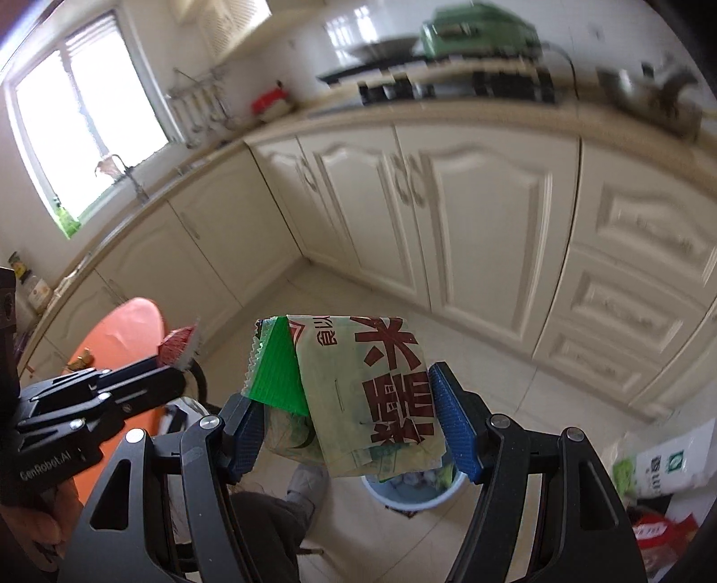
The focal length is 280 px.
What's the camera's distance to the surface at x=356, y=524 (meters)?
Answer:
0.572
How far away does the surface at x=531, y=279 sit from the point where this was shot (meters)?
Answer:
0.525
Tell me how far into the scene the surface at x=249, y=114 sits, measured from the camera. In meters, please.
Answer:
1.288
